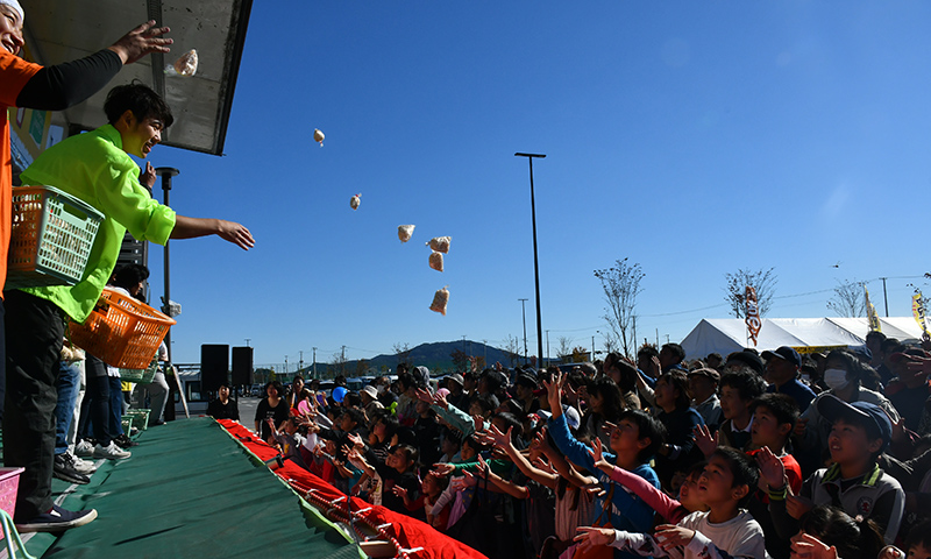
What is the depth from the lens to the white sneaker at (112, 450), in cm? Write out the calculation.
Edge pixels: (93, 449), (131, 453)
True size across the line of sight ≈ 31.1 cm
Apparent size = √((131 - 93)² + (453 - 449)²) = 38 px
Focal length ≈ 580 px
Depth = focal length · true size / apparent size = 580 · 31.1 / 38 = 474.7 cm
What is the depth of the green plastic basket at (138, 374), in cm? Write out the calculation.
Edge pixels: (120, 377), (158, 365)
True size across the line of sight ≈ 32.1 cm
Apparent size = √((158 - 120)² + (377 - 365)²) = 40 px
Depth = focal length · true size / apparent size = 580 · 32.1 / 40 = 465.4 cm
